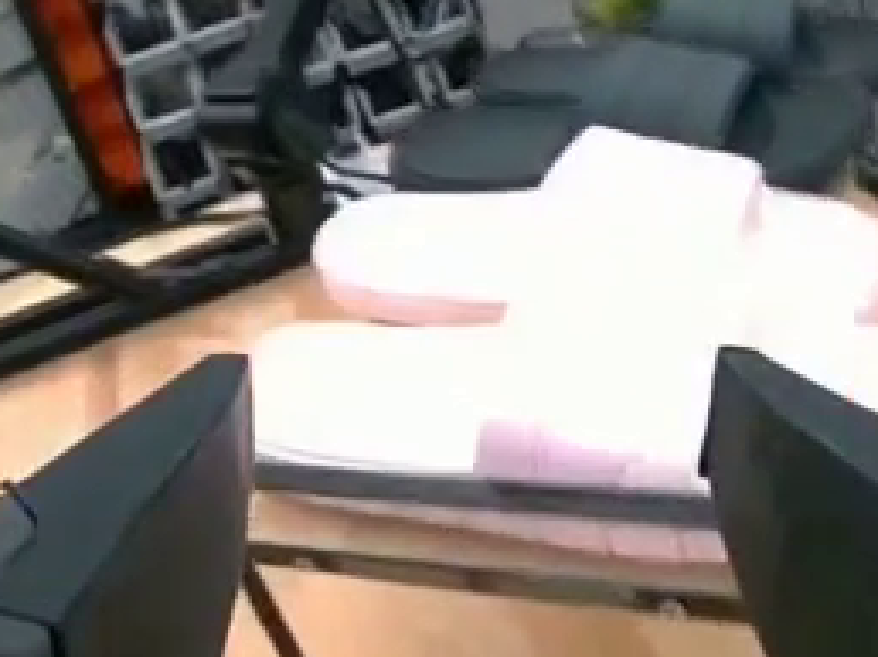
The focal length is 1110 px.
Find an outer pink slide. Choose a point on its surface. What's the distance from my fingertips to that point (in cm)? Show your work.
Where the fingertips would meet: at (476, 399), depth ~ 10.9 cm
Outer pink slide: at (420, 253), depth ~ 50.3 cm
Forward = object depth - fingertip depth = 50.3 - 10.9 = 39.4 cm
Right of the fingertips ~ 1.2 cm
Down from the fingertips ~ 0.1 cm
Distance = sqrt(forward**2 + right**2 + down**2) = sqrt(39.4**2 + 1.2**2 + 0.1**2) = 39.4 cm
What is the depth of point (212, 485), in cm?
8.6
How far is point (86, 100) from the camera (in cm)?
283.5
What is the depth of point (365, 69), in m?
2.580
